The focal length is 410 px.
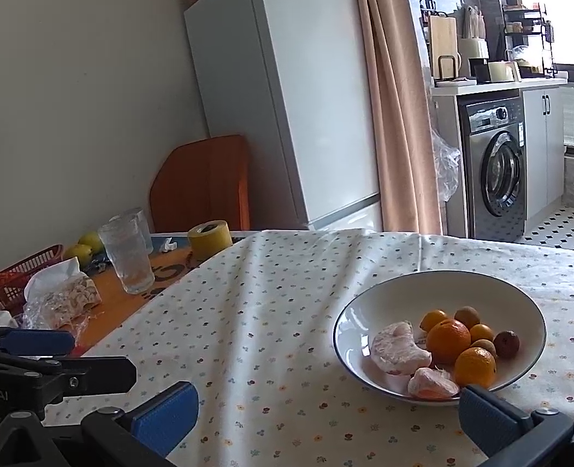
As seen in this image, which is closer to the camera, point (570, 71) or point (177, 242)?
point (177, 242)

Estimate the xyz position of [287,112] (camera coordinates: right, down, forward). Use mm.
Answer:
(-3, -350, 1149)

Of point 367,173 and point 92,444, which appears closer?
point 92,444

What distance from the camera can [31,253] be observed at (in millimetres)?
1241

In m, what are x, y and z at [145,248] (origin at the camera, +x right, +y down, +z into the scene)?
(-0.247, 0.021, 0.680)

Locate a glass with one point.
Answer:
(129, 257)

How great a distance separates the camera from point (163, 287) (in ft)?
2.209

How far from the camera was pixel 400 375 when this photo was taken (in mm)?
320

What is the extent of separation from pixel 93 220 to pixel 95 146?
0.267 meters

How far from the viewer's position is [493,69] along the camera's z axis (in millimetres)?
1749

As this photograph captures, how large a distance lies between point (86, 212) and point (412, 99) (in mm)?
1215

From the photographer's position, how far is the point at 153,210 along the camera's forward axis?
58.93 inches

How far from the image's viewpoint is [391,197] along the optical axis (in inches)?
55.22

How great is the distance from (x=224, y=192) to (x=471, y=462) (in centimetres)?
117.2

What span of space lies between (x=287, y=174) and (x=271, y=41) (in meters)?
0.410

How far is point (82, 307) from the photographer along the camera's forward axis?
2.114 ft

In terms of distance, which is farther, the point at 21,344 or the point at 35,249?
the point at 35,249

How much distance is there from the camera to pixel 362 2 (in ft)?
3.933
